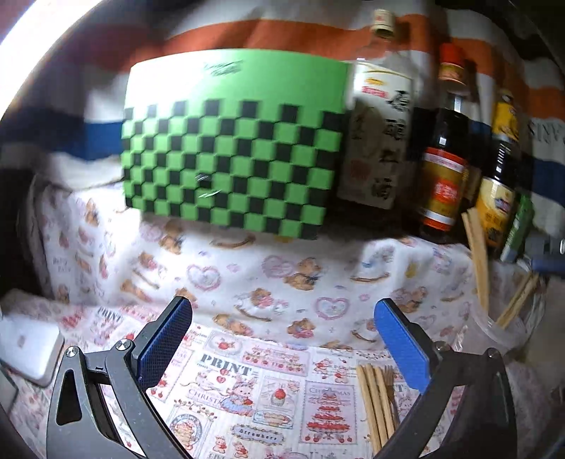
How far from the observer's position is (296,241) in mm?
180

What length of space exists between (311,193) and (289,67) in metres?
0.09

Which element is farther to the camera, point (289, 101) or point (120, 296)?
point (120, 296)

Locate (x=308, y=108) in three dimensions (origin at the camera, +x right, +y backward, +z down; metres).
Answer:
(0.017, -0.118, -0.079)

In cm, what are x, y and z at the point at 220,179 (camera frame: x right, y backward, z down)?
(-4.2, -14.2, -3.8)

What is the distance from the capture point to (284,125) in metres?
0.12

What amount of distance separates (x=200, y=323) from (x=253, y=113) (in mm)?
225

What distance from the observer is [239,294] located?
205mm

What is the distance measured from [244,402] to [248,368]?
42 mm

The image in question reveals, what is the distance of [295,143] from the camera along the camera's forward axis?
128 millimetres

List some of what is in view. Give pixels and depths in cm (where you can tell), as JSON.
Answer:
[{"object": "clear cup", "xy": [500, 332]}, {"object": "desk", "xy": [275, 282], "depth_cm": 19.8}]

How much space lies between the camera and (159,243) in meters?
0.19

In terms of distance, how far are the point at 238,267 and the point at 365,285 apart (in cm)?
12.1

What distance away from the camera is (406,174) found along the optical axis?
209 mm

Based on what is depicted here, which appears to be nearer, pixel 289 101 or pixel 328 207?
pixel 289 101

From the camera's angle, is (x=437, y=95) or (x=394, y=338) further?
(x=437, y=95)

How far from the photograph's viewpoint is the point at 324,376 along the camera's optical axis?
7.47 inches

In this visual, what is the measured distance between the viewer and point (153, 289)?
0.21 meters
